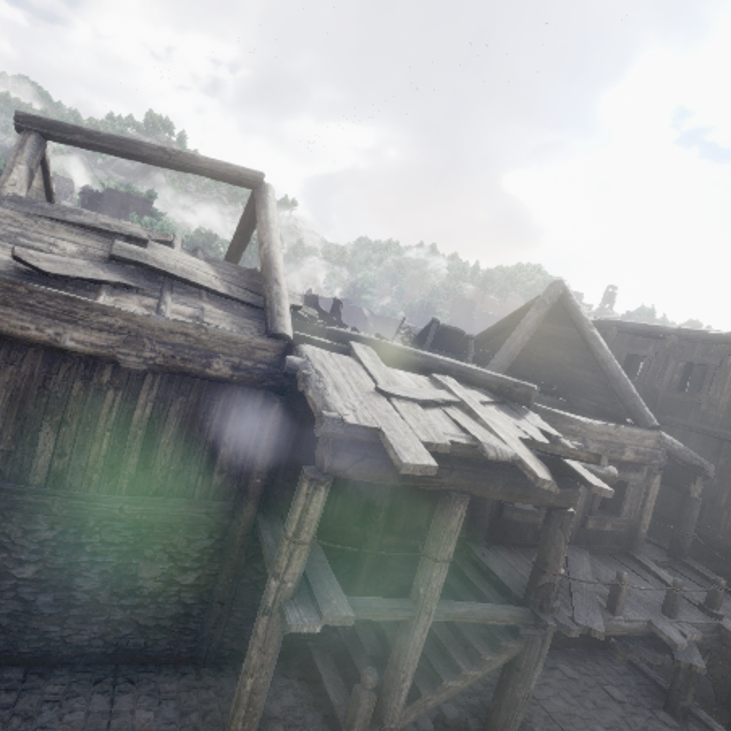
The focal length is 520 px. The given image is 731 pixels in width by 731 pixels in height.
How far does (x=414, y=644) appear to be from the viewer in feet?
25.4

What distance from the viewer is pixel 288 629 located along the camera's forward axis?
6.40 meters

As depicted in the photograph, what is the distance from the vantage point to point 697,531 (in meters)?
15.7

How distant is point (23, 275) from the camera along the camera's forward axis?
7.15m

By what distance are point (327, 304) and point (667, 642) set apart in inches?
1783

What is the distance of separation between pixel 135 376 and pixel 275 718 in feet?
19.6

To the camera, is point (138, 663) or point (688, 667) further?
point (688, 667)

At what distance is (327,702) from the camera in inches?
346

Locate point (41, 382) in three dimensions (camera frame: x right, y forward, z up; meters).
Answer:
(-4.71, 7.16, -0.25)

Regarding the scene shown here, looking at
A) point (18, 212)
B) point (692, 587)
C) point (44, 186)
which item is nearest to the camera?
point (18, 212)

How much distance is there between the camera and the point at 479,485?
769 centimetres

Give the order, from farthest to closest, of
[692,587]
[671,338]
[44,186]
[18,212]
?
1. [671,338]
2. [692,587]
3. [44,186]
4. [18,212]

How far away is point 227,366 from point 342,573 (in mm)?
4604

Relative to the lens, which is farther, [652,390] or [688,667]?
[652,390]

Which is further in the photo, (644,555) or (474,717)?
(644,555)

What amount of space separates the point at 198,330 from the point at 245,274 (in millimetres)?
2324

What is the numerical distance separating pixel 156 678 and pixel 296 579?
12.4 feet

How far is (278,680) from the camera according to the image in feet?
29.5

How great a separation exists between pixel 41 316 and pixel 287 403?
3864mm

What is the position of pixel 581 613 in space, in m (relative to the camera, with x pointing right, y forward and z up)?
(3.69, 9.10, -4.31)

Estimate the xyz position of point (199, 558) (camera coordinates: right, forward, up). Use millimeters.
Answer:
(-2850, 8532, -3308)

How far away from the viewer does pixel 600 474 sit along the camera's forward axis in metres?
8.58

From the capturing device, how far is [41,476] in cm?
723
